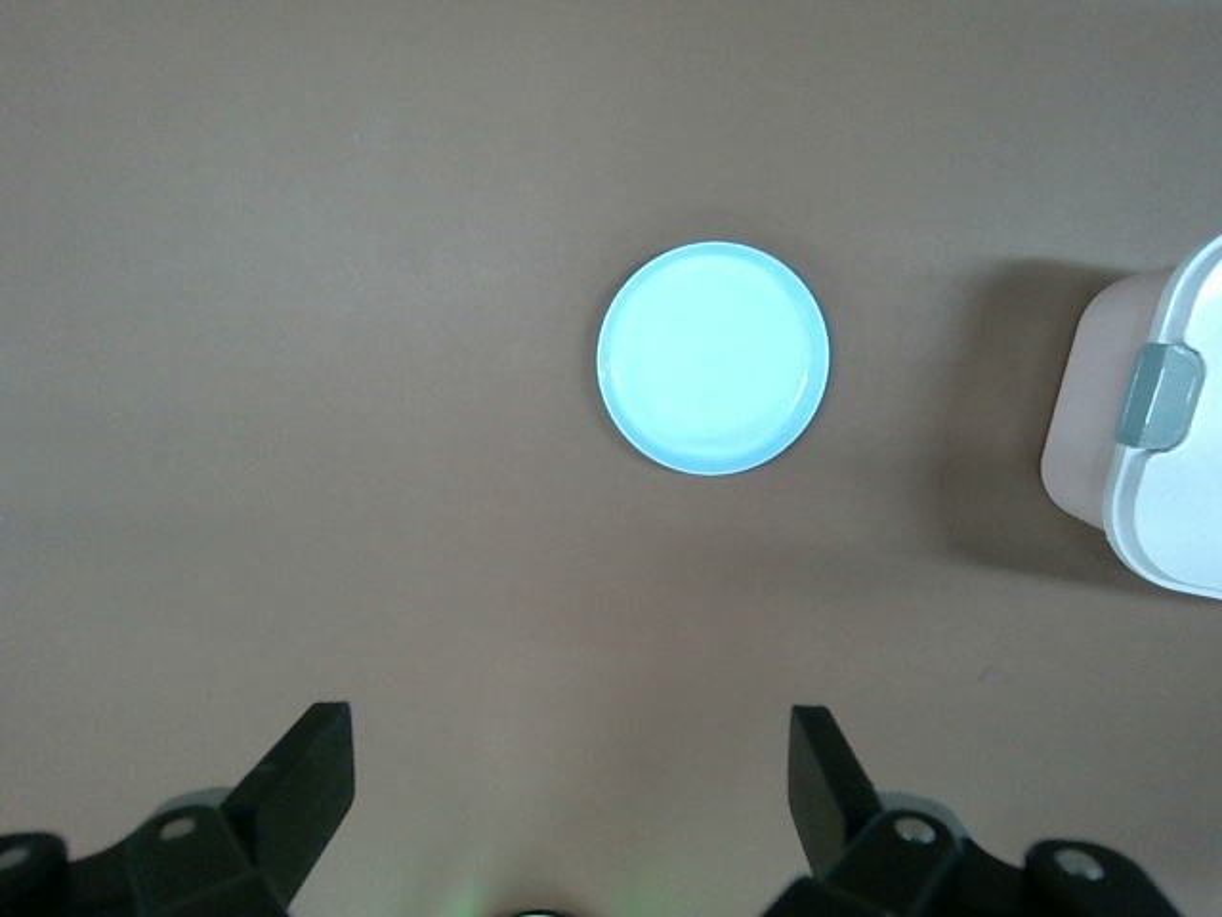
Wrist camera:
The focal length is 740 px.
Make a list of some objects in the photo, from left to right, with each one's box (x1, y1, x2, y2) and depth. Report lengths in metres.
1. light blue round lid: [598, 241, 831, 476]; 0.606 m
2. white plastic food container: [1041, 237, 1222, 600]; 0.464 m

